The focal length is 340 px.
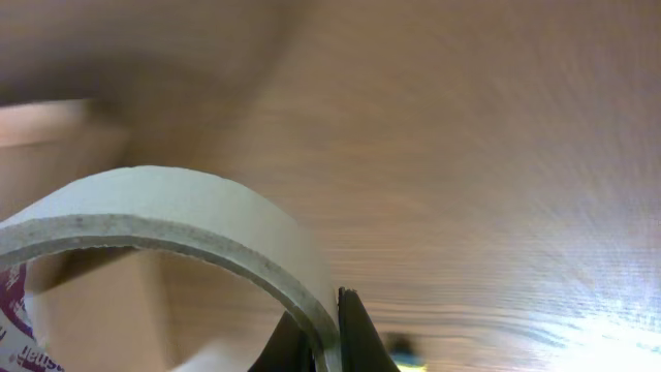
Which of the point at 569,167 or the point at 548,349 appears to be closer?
the point at 569,167

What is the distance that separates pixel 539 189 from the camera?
206mm

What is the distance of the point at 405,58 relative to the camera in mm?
218

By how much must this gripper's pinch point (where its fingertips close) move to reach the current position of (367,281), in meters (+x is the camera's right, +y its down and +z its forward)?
(0.030, 0.039, 0.160)

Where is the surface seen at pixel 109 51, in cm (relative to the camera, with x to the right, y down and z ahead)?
(-19.5, -12.0, 29.8)

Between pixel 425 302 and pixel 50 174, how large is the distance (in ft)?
1.13

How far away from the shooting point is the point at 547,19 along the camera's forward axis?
0.621 ft

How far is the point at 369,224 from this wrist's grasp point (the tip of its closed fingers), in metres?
0.15

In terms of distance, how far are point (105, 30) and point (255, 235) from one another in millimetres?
326

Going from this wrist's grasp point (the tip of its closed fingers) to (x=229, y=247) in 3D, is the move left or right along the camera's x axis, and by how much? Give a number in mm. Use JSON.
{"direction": "left", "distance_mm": 18}

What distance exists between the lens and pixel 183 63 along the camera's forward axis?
0.901 ft

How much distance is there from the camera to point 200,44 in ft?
0.87

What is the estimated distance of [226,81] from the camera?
10.41 inches

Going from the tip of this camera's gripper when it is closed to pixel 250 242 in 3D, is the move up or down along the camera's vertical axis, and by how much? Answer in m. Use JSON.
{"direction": "up", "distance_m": 0.023}

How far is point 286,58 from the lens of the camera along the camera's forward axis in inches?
9.64

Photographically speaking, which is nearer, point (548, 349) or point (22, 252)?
point (22, 252)

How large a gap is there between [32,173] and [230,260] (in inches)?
14.08

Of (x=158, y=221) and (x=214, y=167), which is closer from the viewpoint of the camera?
(x=158, y=221)

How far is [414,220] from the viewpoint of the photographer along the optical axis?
23.5 cm

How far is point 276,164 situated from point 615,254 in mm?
229

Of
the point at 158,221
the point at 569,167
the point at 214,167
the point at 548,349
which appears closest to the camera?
the point at 158,221

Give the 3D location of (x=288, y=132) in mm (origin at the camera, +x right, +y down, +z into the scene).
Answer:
(-29, -39, 255)

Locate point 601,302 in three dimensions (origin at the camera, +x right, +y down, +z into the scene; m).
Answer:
(0.170, 0.073, 0.205)

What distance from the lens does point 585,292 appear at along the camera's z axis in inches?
8.17

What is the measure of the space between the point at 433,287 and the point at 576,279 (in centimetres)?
8.7

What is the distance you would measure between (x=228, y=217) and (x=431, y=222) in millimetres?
187

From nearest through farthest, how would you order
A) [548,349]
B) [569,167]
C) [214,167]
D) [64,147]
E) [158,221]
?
1. [158,221]
2. [569,167]
3. [548,349]
4. [214,167]
5. [64,147]
